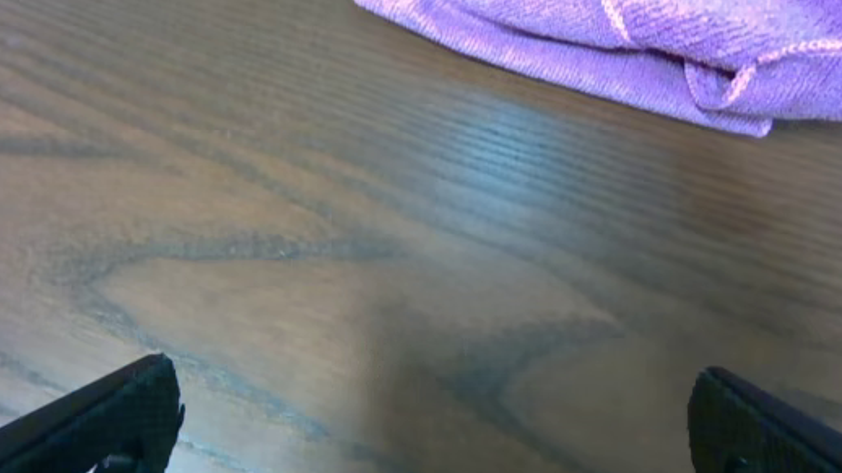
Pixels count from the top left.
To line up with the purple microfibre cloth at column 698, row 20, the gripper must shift right.
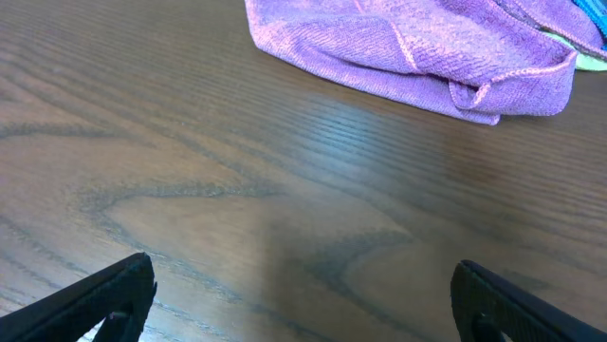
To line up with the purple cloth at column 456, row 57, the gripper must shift right.
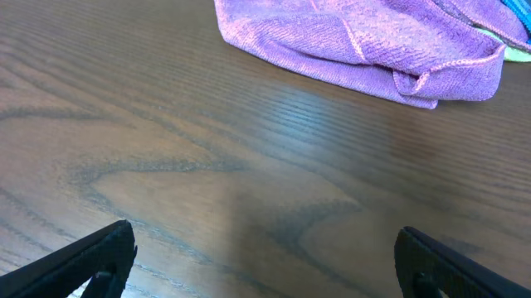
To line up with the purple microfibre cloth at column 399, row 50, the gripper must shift right.
